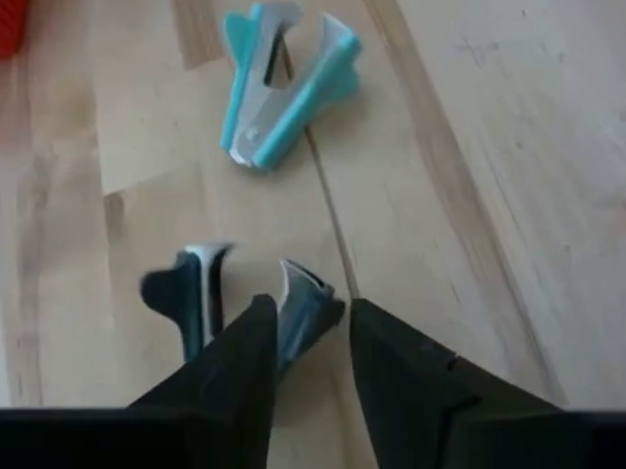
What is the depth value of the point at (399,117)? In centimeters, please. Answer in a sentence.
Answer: In this image, the depth of the point at (399,117) is roughly 15.3 cm.
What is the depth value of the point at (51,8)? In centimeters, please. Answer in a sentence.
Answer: In this image, the depth of the point at (51,8) is roughly 21.4 cm.
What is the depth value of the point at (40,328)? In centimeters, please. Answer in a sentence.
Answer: In this image, the depth of the point at (40,328) is roughly 16.0 cm.
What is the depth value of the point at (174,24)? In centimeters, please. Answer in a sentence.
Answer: In this image, the depth of the point at (174,24) is roughly 19.1 cm.
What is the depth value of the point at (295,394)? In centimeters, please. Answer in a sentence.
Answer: In this image, the depth of the point at (295,394) is roughly 13.4 cm.
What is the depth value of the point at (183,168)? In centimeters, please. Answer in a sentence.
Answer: In this image, the depth of the point at (183,168) is roughly 16.7 cm.
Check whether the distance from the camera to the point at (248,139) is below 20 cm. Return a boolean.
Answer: True
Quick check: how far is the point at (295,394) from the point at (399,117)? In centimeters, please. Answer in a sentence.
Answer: As the crow flies, the point at (295,394) to the point at (399,117) is 9.6 cm.
